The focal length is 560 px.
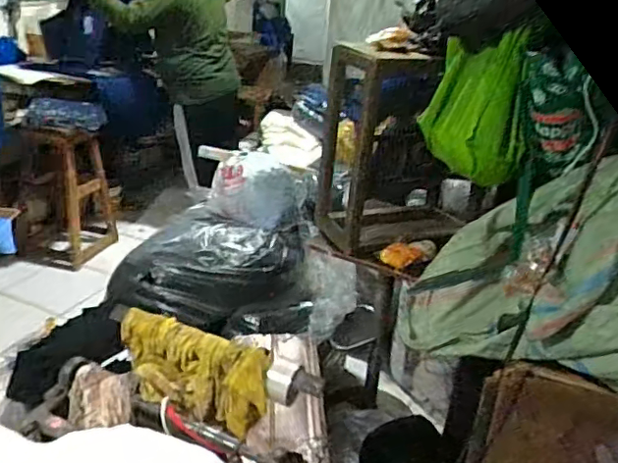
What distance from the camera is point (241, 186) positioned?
1882 millimetres

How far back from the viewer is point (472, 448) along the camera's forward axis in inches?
52.84

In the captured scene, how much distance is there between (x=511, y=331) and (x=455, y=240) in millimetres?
254

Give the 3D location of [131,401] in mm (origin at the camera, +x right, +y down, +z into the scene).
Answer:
(-337, 323, 1067)

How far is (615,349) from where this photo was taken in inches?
39.42

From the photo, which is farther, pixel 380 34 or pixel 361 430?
pixel 361 430

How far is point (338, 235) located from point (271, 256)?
22.3 cm

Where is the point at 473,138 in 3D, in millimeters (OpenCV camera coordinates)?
(321, -182, 1102)

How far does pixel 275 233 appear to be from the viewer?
181.2cm

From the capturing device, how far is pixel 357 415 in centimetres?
209.1

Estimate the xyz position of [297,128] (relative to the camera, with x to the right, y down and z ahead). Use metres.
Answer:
(-0.061, -0.531, 2.913)

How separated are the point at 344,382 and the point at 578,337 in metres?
1.243

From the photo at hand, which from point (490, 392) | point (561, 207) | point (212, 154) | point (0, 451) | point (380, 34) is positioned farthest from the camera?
point (212, 154)

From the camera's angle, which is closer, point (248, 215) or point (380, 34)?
point (380, 34)

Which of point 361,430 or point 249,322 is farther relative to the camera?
point 361,430

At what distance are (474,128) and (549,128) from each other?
0.585ft

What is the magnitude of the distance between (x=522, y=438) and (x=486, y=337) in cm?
22.5

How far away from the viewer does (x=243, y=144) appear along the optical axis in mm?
2088

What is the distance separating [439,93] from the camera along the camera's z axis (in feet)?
4.158

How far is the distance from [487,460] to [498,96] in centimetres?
82.3

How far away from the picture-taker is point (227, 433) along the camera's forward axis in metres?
1.026

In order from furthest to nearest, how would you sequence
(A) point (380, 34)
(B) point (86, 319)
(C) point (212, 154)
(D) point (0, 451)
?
(C) point (212, 154)
(B) point (86, 319)
(A) point (380, 34)
(D) point (0, 451)

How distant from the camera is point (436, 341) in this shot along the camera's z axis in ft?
4.487
